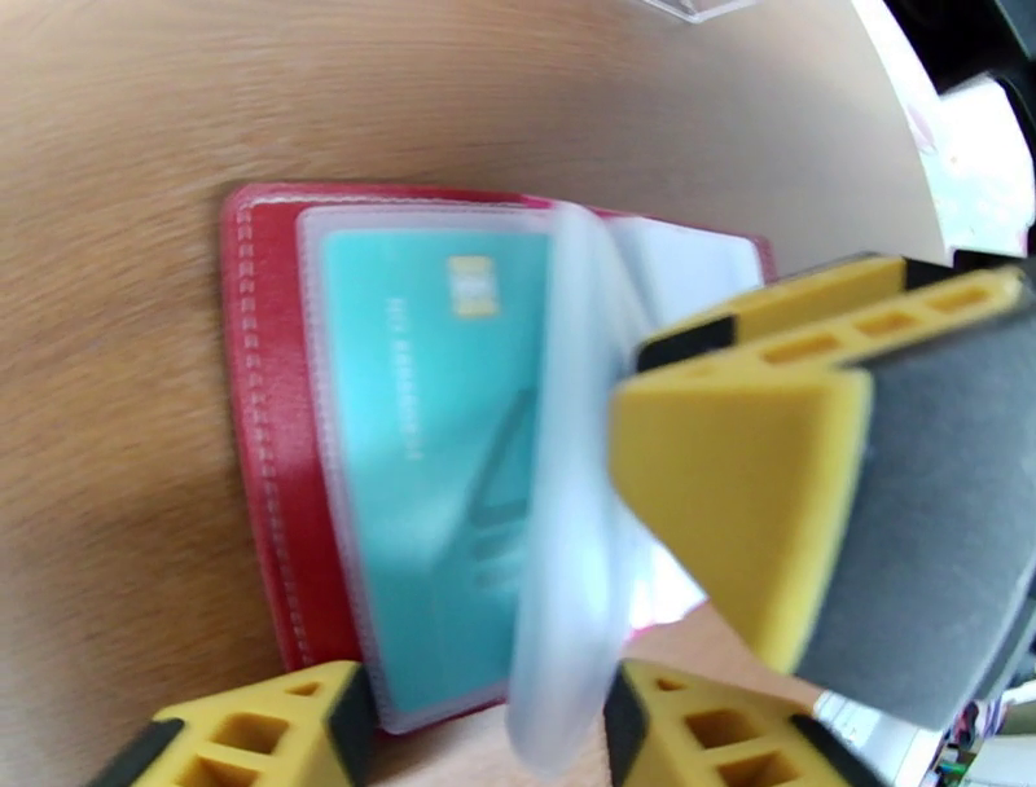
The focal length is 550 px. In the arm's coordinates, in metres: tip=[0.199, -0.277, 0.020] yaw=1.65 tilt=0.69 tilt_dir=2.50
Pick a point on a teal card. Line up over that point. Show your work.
Teal card: at (427, 427)
Going straight down, the gripper lands at: (480, 656)
Gap right in the picture ≈ -0.010 m
Gap up in the picture ≈ 0.045 m
Picture right, in the arm's axes = (cos(yaw), sin(yaw)) = (cos(1.65), sin(1.65)) = (-0.079, 0.997)
Picture up, in the arm's axes = (-sin(yaw), cos(yaw)) = (-0.997, -0.079)
Move = gap right · picture right + gap up · picture up = -0.010 · (-0.079, 0.997) + 0.045 · (-0.997, -0.079) = (-0.044, -0.014) m
Goal = tip + move = (0.199, -0.277) + (-0.044, -0.014) = (0.155, -0.291) m
Length of the move = √((-0.044)² + (-0.014)²) = 0.046 m
Already lined up (within 0.02 m)? 0.046 ≥ 0.02, so no
